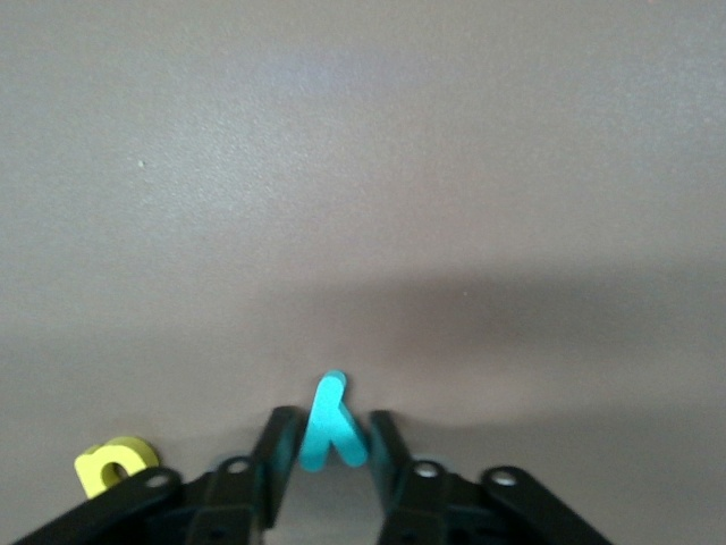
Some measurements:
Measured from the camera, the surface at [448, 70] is 14.3cm away.
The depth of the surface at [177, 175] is 15.2cm.
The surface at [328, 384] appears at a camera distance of 14.8cm.
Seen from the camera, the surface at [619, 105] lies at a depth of 14.1cm.
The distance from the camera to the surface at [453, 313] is 15.0cm.
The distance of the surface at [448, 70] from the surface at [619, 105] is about 5.6cm.
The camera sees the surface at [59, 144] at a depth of 15.4cm.
